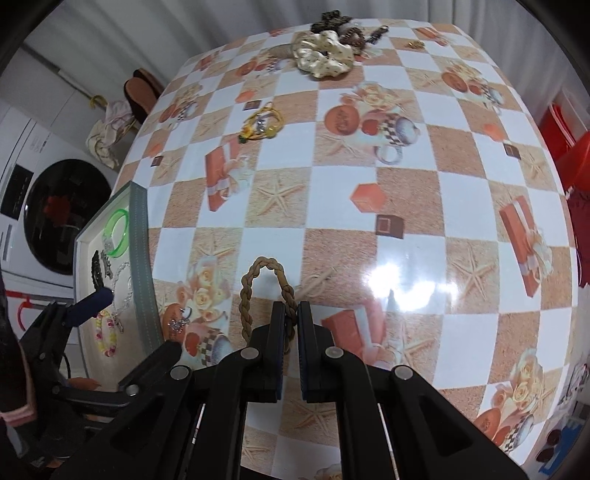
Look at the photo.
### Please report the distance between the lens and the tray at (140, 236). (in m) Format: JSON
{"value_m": 0.254}

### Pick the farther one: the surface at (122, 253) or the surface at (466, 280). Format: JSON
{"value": "surface at (122, 253)"}

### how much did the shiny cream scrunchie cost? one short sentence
I can't tell its price from the photo.

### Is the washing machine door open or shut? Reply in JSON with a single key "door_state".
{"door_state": "shut"}

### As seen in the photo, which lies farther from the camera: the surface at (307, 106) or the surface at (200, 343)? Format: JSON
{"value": "surface at (307, 106)"}

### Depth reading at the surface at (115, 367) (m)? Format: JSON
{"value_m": 0.235}

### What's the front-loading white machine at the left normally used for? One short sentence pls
It's normally used for washing clothes.

